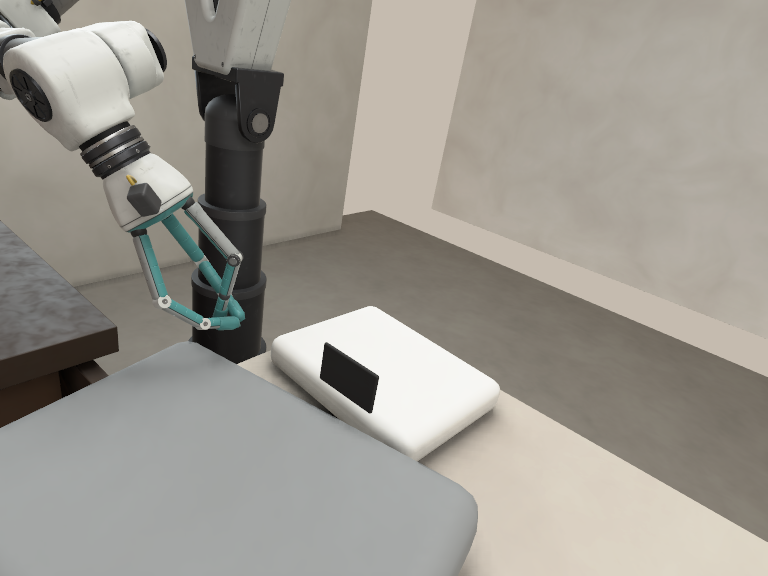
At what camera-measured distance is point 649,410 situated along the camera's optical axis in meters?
2.25

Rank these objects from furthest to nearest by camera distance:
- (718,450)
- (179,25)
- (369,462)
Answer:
(179,25) > (718,450) > (369,462)

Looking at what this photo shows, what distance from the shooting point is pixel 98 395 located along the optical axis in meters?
0.51

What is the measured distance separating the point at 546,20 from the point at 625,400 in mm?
2736

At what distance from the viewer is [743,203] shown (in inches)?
122.32

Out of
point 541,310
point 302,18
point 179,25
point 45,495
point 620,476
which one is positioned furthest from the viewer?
point 541,310

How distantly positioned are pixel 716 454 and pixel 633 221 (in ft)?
6.28

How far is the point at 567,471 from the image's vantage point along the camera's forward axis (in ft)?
2.15

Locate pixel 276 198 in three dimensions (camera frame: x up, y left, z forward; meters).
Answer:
(0.551, 0.662, 3.099)

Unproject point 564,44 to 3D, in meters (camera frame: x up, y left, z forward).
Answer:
(1.712, -1.269, 3.541)

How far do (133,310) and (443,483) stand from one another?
2.15 metres

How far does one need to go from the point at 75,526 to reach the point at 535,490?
0.49 m

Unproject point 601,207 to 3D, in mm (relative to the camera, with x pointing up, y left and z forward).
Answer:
(582, -1573, 3643)

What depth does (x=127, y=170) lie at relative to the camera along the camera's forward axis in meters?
0.49

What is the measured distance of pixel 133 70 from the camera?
496 mm

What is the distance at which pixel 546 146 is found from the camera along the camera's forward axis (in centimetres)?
378.9

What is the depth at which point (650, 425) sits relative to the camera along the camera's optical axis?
2151 mm

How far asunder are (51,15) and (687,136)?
350.9 cm

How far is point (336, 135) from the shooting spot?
327.6cm

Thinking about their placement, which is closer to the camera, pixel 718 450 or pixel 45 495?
pixel 45 495

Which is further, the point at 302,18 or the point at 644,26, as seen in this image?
the point at 644,26

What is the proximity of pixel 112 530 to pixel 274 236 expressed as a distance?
2.92 metres

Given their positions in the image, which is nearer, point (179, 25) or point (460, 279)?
point (179, 25)
